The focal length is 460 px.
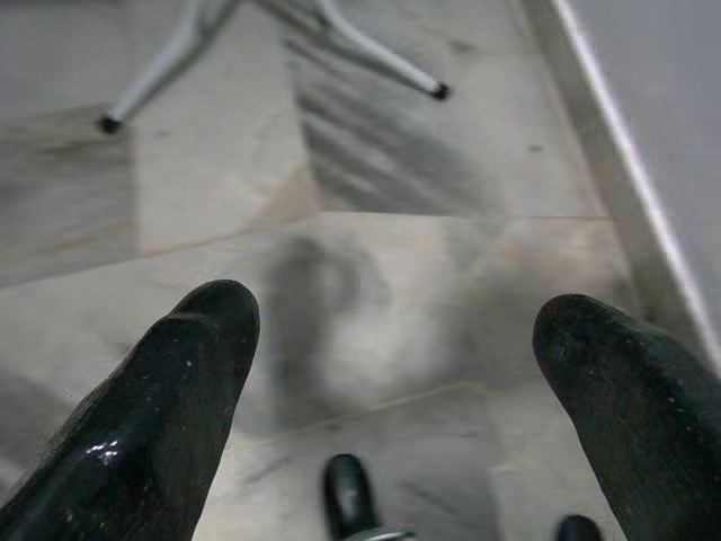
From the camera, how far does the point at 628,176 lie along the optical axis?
758 millimetres

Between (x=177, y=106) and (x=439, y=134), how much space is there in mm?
488

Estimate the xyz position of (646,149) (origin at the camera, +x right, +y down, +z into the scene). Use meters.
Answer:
(0.448, -0.190, 0.726)

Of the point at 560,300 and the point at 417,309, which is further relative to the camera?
the point at 417,309

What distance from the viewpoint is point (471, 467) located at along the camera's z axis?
0.65 meters

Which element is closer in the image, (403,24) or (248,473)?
(248,473)

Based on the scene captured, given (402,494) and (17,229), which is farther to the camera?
(17,229)

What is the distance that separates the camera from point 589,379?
3.21 inches

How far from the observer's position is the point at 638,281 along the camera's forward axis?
773 mm

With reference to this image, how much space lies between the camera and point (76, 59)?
875 millimetres

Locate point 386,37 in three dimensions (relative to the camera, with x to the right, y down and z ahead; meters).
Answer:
(0.045, -0.460, 0.912)

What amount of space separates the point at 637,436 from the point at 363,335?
0.65m

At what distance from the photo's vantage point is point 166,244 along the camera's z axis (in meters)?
0.79

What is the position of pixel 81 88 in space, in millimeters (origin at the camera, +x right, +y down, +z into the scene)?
(-530, -339, 858)

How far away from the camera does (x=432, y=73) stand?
887mm

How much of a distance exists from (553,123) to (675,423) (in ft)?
3.00

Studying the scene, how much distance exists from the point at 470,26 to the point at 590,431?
1.01 m

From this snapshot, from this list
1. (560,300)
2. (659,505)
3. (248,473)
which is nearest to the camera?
(659,505)

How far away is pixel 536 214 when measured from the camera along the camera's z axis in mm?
810

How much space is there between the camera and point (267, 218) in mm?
787

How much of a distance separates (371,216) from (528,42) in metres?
0.51

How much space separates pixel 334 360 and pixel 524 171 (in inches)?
18.90

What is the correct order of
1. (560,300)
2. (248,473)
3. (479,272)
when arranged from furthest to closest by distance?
(479,272), (248,473), (560,300)
